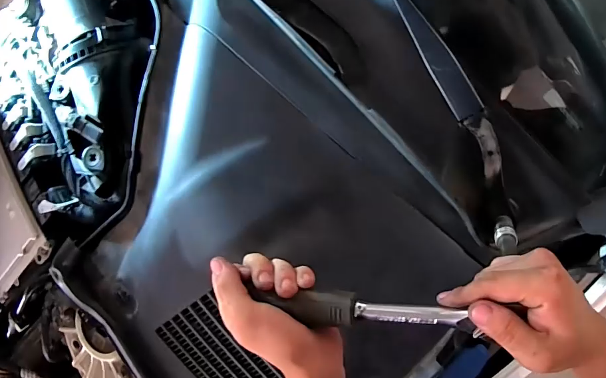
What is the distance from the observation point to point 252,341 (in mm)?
294

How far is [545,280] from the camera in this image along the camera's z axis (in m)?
0.221

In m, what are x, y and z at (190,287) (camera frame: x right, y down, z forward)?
(-0.120, 0.100, 0.402)

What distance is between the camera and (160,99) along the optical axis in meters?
0.410

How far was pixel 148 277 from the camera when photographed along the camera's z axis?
0.409 meters

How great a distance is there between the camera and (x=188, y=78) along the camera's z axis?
1.310 ft

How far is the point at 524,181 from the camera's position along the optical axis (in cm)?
40.4

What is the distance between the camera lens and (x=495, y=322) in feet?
0.766

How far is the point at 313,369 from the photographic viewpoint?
0.294 metres

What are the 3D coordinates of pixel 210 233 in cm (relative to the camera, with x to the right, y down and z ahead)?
(-9.0, 4.2, 38.5)

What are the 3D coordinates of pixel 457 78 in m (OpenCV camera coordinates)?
(0.138, -0.102, 0.344)

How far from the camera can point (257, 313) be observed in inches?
11.40
